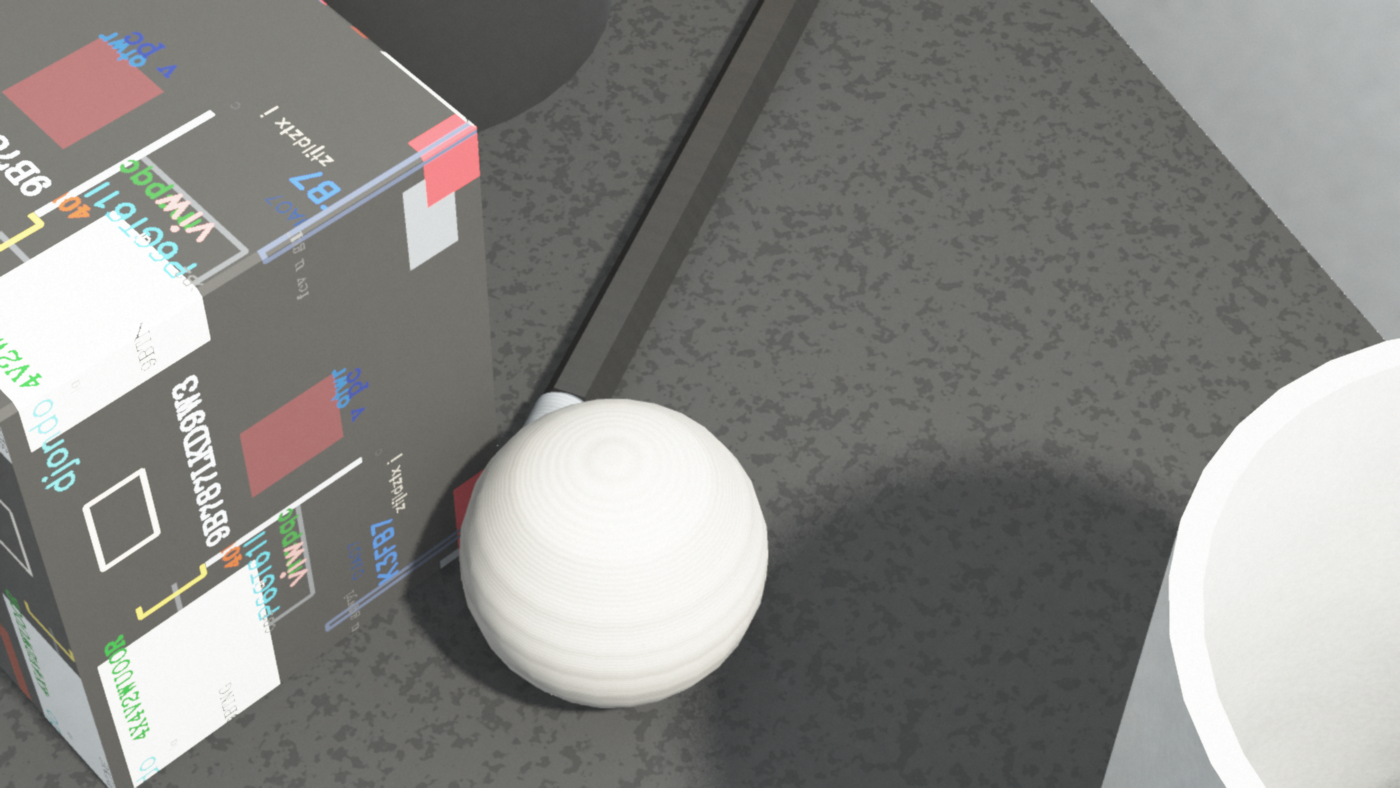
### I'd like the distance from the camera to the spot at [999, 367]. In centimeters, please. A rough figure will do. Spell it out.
thirty-seven centimetres

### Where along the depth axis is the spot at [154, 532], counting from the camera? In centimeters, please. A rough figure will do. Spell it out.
twenty-nine centimetres

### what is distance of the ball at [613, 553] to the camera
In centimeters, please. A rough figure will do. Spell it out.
thirty centimetres

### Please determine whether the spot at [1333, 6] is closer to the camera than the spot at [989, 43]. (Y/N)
Y

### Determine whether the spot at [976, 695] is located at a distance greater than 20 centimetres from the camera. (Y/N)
Y

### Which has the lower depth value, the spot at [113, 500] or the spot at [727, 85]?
the spot at [113, 500]

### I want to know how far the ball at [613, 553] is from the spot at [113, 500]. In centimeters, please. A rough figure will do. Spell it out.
six centimetres

